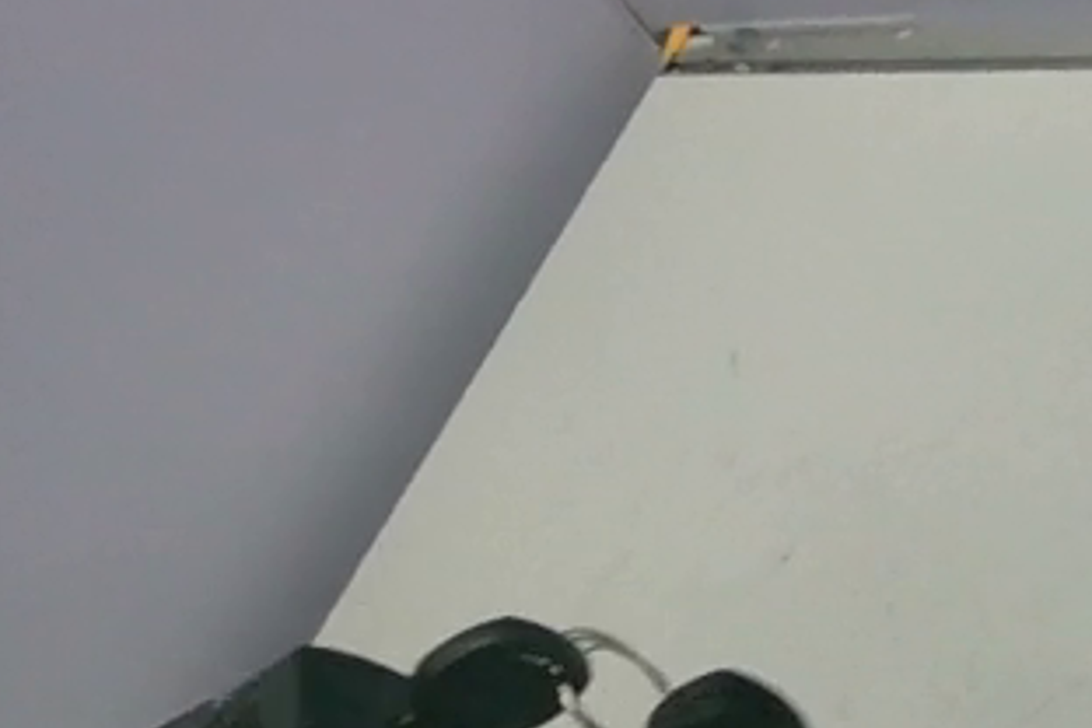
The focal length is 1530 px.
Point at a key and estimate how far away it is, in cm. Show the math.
Position in the image: (491, 684)
Opposite edges: (414, 722), (571, 644)
Size in pixels = √((571 - 414)² + (722 - 644)²) = 175 px
Real size ≈ 2.4 cm
Depth = focal length · real size / size in pixels = 1530 · 2.4 / 175 = 21.0 cm
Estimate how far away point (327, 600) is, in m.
0.91
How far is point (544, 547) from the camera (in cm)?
78.6
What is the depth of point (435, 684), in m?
0.21
